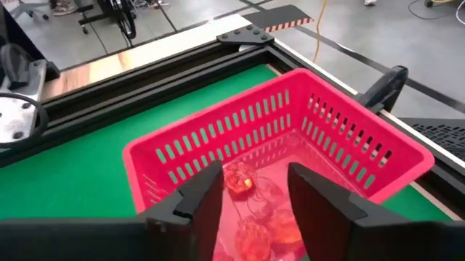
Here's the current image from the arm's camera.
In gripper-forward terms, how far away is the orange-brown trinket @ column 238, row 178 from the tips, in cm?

Along the gripper's pointing direction, the orange-brown trinket @ column 238, row 178 lies ahead of the fingertips by 7.2 cm.

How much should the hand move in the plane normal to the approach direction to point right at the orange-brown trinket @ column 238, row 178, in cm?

In the tool frame, pointing the fingers straight at the orange-brown trinket @ column 238, row 178 calls for a shift of 0.8 cm left and 4.9 cm down.

